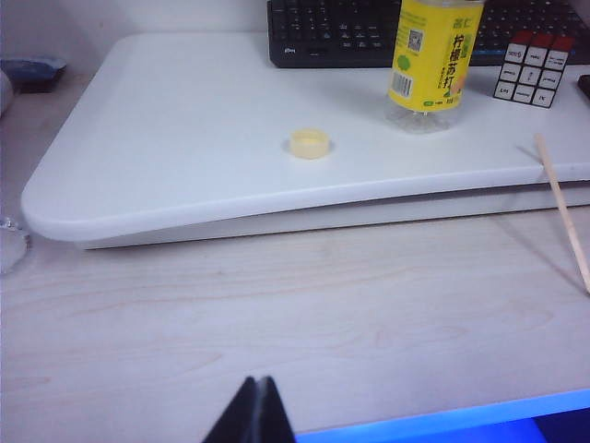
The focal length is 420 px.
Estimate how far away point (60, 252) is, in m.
0.320
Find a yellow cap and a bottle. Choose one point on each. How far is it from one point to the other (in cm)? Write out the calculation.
Yellow cap: pixel (311, 142), depth ≈ 33.6 cm
Bottle: pixel (431, 60), depth ≈ 33.7 cm
Offset in the image plane ≈ 11.8 cm
Depth offset = 33.7 − 33.6 = 0.1 cm
Total distance = √(offset in the image plane² + depth offset²) = √(11.8² + 0.1²) = 11.8 cm
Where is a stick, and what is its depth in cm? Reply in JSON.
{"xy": [564, 213], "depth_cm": 32.4}
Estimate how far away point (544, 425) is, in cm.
24.5
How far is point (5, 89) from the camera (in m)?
0.504
